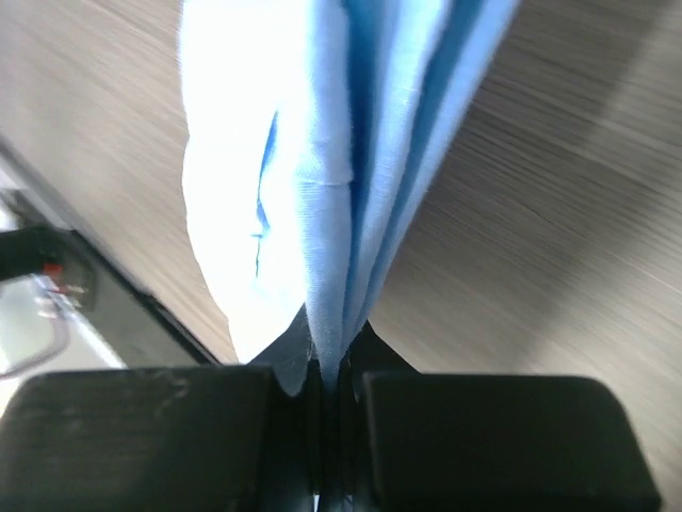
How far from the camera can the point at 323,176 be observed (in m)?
0.113

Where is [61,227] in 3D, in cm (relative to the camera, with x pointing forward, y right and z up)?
(49.9, -34.0, 3.4)

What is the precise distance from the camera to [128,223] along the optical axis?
40.9cm

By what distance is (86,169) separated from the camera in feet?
1.408

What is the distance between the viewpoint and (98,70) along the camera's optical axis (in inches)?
14.61

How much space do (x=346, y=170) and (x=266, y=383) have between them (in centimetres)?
7.9

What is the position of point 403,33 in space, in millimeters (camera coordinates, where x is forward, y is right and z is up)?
(96, 14, 51)

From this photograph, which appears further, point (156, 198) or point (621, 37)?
point (156, 198)

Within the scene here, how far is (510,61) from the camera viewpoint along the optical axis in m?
0.186

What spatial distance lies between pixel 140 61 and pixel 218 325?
8.96 inches

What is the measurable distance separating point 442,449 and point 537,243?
0.623 feet

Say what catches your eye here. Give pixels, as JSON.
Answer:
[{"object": "blue cloth", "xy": [310, 160]}]

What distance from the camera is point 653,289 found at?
0.583ft

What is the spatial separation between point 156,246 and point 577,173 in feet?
1.144

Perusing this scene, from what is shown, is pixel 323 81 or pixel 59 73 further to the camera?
pixel 59 73

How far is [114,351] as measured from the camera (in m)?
0.496

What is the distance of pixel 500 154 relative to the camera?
19.9 cm

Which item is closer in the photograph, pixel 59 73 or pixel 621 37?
pixel 621 37
